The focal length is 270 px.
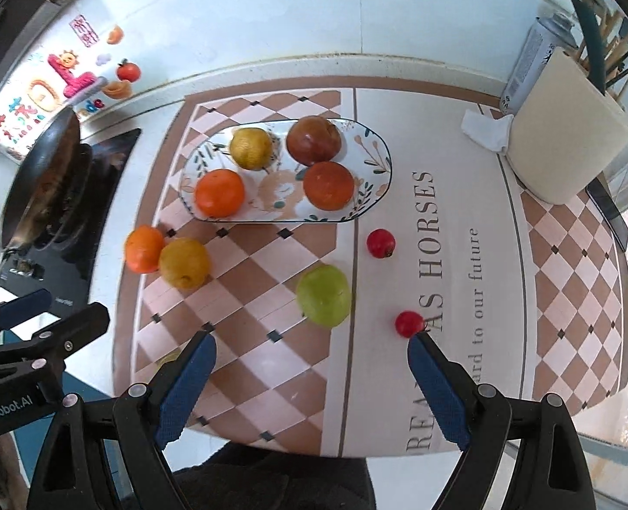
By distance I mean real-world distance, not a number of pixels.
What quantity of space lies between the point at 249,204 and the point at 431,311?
9.95 inches

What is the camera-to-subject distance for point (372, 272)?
295mm

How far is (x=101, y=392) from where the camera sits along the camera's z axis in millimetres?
287

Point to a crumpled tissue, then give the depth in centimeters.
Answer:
(486, 130), 32.5 centimeters

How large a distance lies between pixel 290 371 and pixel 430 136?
0.37m

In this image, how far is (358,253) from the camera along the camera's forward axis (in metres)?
0.30

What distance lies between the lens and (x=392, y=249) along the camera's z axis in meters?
0.28

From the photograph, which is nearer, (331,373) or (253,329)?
(331,373)

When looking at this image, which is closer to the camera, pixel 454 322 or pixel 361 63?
pixel 454 322

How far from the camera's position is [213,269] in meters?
0.32

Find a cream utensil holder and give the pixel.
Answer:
(569, 141)

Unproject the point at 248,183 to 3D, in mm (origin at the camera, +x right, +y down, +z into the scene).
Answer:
(-87, -95, 339)

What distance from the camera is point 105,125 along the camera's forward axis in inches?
18.02

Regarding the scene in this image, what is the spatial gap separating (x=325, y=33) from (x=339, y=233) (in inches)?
13.00

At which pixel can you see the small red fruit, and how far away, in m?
[409,324], 0.253 m

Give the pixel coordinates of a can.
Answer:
(530, 67)

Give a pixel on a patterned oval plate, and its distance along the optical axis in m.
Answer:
(374, 141), 0.318 m

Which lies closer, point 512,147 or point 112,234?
point 512,147

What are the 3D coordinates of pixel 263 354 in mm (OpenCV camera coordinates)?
(-56, 110, 281)

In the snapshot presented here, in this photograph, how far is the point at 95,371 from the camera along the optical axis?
0.957 feet

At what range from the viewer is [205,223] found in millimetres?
339

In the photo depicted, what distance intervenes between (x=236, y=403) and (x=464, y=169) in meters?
0.42
